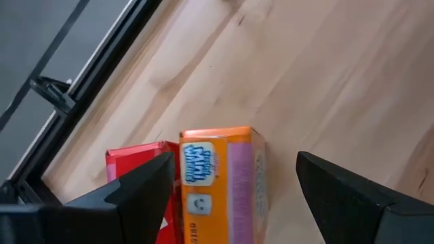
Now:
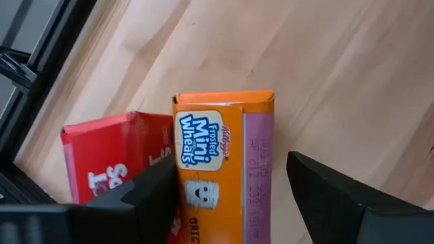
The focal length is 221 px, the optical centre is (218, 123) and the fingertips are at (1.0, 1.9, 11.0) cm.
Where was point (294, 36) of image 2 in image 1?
[297, 80]
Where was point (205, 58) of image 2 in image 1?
[219, 95]
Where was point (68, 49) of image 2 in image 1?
[103, 82]
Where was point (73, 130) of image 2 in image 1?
[116, 153]
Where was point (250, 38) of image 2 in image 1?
[259, 80]
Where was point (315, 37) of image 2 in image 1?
[316, 81]
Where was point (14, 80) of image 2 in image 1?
[56, 106]
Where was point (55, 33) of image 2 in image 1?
[96, 68]
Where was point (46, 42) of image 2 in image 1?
[87, 75]
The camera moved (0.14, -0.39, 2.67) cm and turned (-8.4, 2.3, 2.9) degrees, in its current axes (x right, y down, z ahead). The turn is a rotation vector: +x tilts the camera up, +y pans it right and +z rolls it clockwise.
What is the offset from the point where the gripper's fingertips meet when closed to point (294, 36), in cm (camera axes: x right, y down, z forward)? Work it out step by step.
In image 1: (297, 80)
Lens distortion: small
With the camera's turn undone = (297, 80) rotated by (8.4, -2.3, -2.9) degrees = (287, 42)
Parallax in x = 287 - 294 = -7 px, too small to triangulate
Estimated depth ~ 18.9 cm
Right of the camera = (x - centre x) * depth / focal length = (294 - 218) * 18.9 / 221 = 6.5 cm
Down from the camera = (y - centre y) * depth / focal length = (36 - 123) * 18.9 / 221 = -7.4 cm
Offset = (right, down, depth) - fingertips = (6.5, -7.4, 18.9) - (1.0, 1.9, 11.0) = (5.5, -9.3, 7.9) cm
If I closed now, would that point be between the fingertips? no
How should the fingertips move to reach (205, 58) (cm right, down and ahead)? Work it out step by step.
In image 1: (219, 95)
Lens distortion: small
With the camera's turn undone = (219, 95) rotated by (8.4, -2.3, -2.9) degrees = (208, 61)
Parallax in x = 208 - 205 = 3 px, too small to triangulate
Estimated depth ~ 20.6 cm
Right of the camera = (x - centre x) * depth / focal length = (205 - 218) * 20.6 / 221 = -1.2 cm
Down from the camera = (y - centre y) * depth / focal length = (58 - 123) * 20.6 / 221 = -6.1 cm
Offset = (right, down, depth) - fingertips = (-1.2, -6.1, 20.6) - (1.0, 1.9, 11.0) = (-2.2, -8.0, 9.6) cm
If I closed now, would that point be between the fingertips? no
